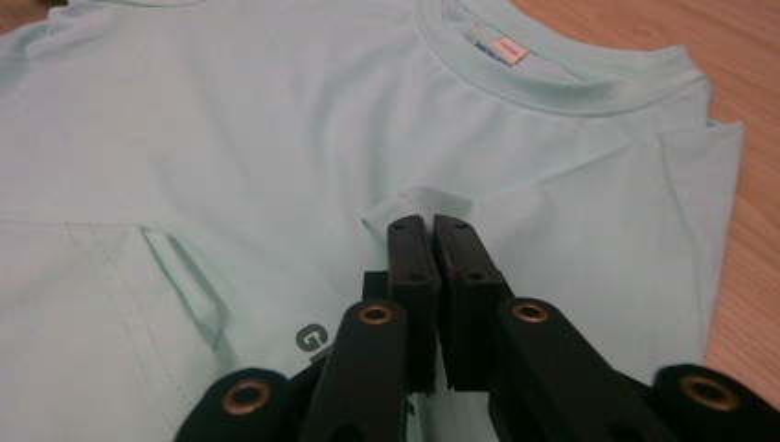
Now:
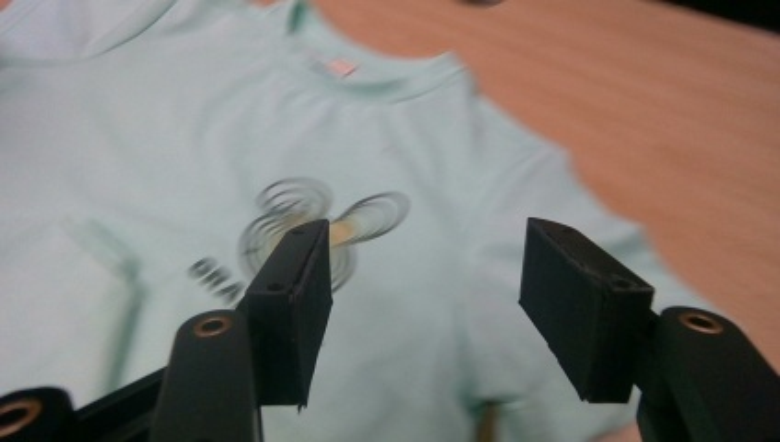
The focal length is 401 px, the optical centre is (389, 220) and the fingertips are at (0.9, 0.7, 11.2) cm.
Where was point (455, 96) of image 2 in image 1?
[679, 119]
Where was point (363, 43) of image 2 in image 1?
[539, 20]
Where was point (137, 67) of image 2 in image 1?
[249, 19]
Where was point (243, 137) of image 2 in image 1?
[376, 138]
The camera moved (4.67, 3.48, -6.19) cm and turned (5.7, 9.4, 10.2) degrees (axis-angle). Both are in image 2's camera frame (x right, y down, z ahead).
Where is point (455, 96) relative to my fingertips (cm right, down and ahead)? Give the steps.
In image 1: (679, 119)
Lens distortion: small
With the camera's turn undone = (679, 119) rotated by (-5.7, -9.4, -10.2) degrees = (568, 129)
Parallax in x = 568 - 455 = 113 px
Pixels from centre = 568 - 389 = 179 px
Depth = (focal length * move right - pixels from centre * move ahead) / parallax = (401 * 4.67 - 179 * (-6.19)) / 113 = (1872.67 - (-1108.01)) / 113 = 2980.68 / 113 = 26.4 cm
Right of the camera = (x - centre x) * depth / focal length = (455 - 389) * 26.4 / 401 = 4.3 cm
Down from the camera = (y - centre y) * depth / focal length = (96 - 220) * 26.4 / 401 = -8.2 cm
From the fingertips = (right, down, depth) - fingertips = (4.3, -8.2, 26.4) - (0.9, 0.7, 11.2) = (3.4, -8.9, 15.2) cm
Is that point where the fingertips would close? no
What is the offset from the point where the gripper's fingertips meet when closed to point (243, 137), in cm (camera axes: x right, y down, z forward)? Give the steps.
In image 1: (376, 138)
Lens distortion: small
With the camera's turn undone = (376, 138) rotated by (-5.7, -9.4, -10.2) degrees = (299, 187)
Parallax in x = 299 - 243 = 56 px
Pixels from centre = 299 - 389 = -90 px
Depth = (focal length * move right - pixels from centre * move ahead) / parallax = (401 * 4.67 - (-90) * (-6.19)) / 56 = (1872.67 - 557.1) / 56 = 1315.57 / 56 = 23.5 cm
Right of the camera = (x - centre x) * depth / focal length = (243 - 389) * 23.5 / 401 = -8.6 cm
Down from the camera = (y - centre y) * depth / focal length = (137 - 220) * 23.5 / 401 = -4.9 cm
From the fingertips = (right, down, depth) - fingertips = (-8.6, -4.9, 23.5) - (0.9, 0.7, 11.2) = (-9.5, -5.6, 12.3) cm
Is that point where the fingertips would close? no
